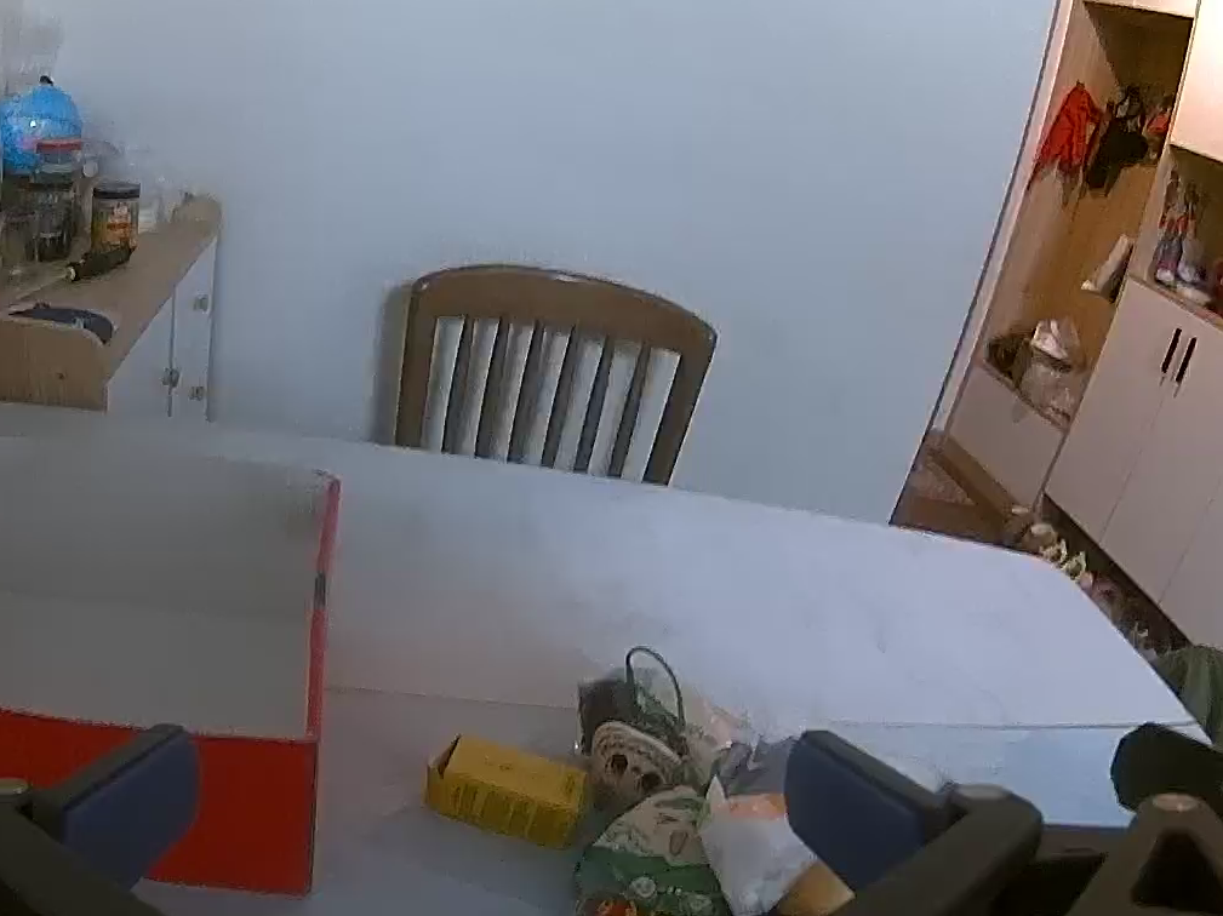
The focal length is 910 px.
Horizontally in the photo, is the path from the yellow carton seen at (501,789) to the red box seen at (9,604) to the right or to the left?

left

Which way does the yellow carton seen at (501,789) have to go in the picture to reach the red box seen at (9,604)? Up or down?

up

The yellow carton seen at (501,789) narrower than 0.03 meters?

no

